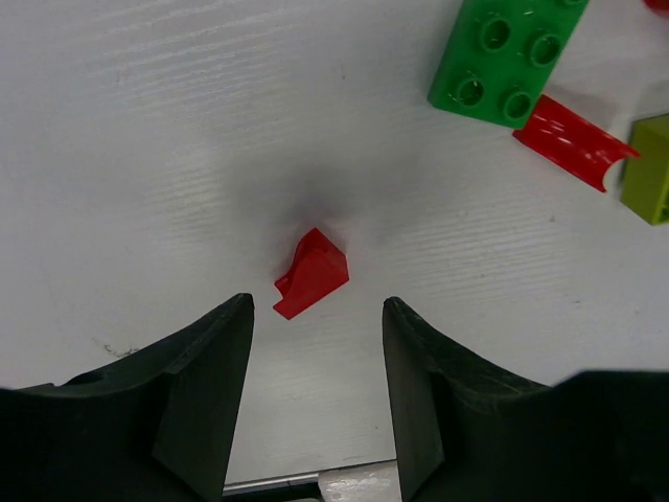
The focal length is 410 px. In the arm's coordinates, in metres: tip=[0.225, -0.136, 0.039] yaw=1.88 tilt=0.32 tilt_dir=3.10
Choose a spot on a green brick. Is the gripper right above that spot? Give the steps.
Green brick: at (505, 46)
Spot straight below the gripper: (313, 288)
Gap right in the image ≈ 0.056 m
Gap up in the image ≈ 0.083 m
Image right, in the arm's axes = (cos(yaw), sin(yaw)) = (cos(1.88), sin(1.88)) = (-0.304, 0.953)
Image up, in the arm's axes = (-sin(yaw), cos(yaw)) = (-0.953, -0.304)
Move = gap right × image right + gap up × image up = 0.056 × (-0.304, 0.953) + 0.083 × (-0.953, -0.304) = (-0.096, 0.028) m
New position = tip + move = (0.225, -0.136) + (-0.096, 0.028) = (0.129, -0.108) m
Distance to move = √((-0.096)² + 0.028²) = 0.100 m
Lined up (within 0.02 m)? 0.100 ≥ 0.02, so no
